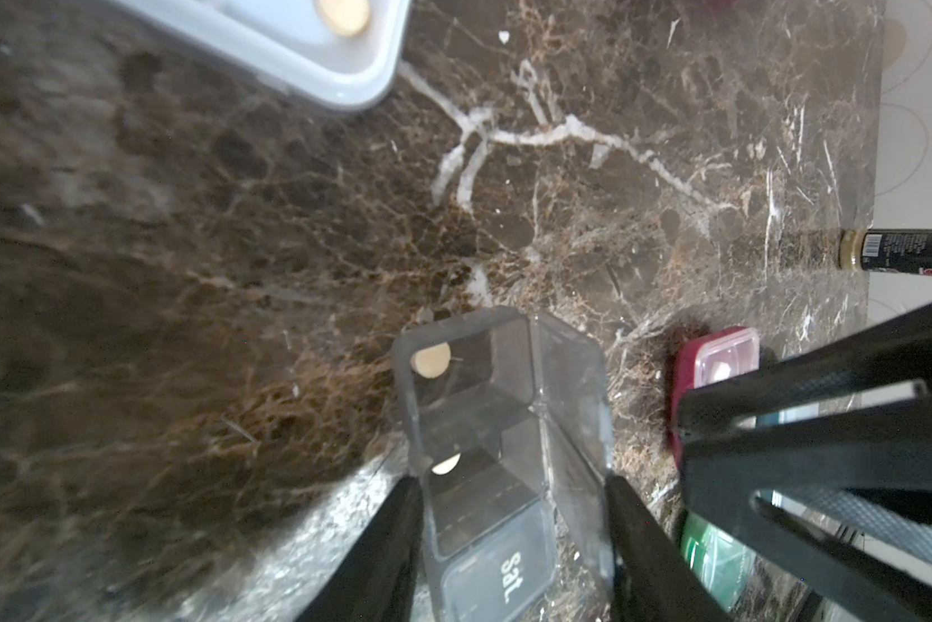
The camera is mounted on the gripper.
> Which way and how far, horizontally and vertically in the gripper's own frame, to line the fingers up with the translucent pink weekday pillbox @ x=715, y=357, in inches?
4.0 inches to the right, then 1.0 inches down
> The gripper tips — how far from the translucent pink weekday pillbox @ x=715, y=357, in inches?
roughly 5.4 inches
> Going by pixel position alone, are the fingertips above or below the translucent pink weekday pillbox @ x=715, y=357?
below
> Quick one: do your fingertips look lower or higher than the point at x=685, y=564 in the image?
higher
